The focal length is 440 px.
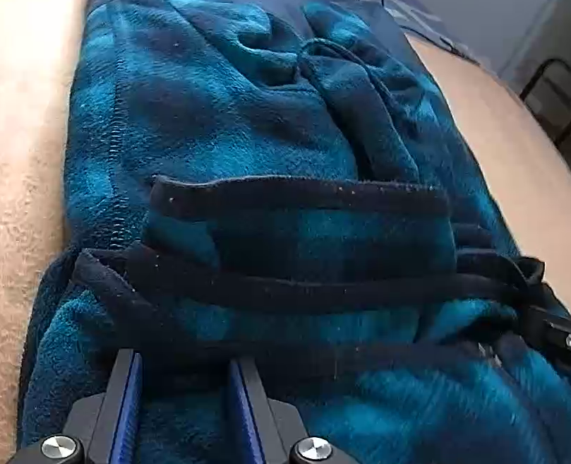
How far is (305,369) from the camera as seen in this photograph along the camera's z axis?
122mm

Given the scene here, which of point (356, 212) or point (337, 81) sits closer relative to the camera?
point (356, 212)

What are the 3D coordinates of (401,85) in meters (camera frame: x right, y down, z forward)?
(0.075, -0.089, 0.254)

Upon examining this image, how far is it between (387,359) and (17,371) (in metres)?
0.118

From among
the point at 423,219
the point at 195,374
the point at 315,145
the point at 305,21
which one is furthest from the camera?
the point at 305,21

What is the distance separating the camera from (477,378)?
13.2cm

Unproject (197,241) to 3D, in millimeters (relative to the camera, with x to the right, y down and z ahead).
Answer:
(-24, 2, 116)

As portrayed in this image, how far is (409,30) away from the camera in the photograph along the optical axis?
25.02 inches

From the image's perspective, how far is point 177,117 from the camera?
178 millimetres

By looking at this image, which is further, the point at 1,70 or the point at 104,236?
the point at 1,70

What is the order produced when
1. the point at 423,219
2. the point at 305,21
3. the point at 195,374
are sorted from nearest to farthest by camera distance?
the point at 195,374
the point at 423,219
the point at 305,21

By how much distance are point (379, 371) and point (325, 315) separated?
0.026 meters

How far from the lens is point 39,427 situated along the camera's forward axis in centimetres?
9.0

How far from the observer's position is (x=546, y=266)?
0.308m

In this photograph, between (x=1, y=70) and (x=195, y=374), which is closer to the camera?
(x=195, y=374)

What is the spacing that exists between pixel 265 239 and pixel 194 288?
0.024 m

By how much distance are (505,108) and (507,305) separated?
1.621ft

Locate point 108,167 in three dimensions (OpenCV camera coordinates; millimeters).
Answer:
(-64, -25, 150)

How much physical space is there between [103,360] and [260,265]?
5.1 cm

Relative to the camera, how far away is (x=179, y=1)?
233 millimetres

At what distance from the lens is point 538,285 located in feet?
0.582

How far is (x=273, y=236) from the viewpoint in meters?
0.123
